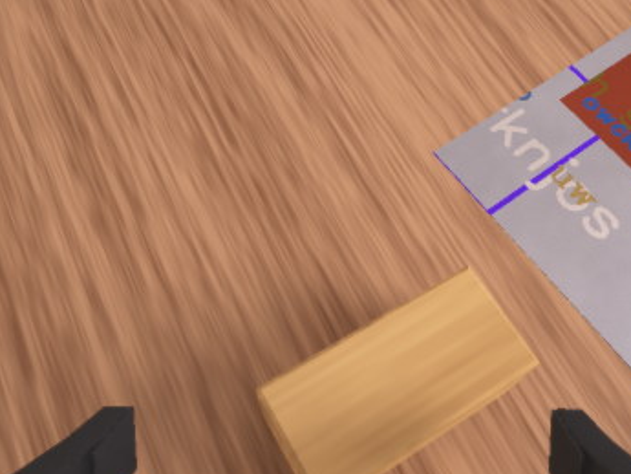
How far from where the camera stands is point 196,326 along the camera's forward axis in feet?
0.77

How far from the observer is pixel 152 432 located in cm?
21.9

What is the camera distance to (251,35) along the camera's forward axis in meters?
0.29

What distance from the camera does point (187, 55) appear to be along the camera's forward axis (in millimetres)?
287

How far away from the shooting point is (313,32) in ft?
0.97

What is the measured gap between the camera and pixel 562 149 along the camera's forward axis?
26.8 cm

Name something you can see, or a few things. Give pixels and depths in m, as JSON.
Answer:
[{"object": "block", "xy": [392, 387], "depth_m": 0.183}]

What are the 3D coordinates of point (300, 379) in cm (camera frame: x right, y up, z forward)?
(-0.4, -3.9, 18.4)

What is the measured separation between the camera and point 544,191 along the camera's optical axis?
0.26m

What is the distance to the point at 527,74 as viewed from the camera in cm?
28.6

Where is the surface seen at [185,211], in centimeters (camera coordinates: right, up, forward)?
(-4.9, 1.0, 25.4)
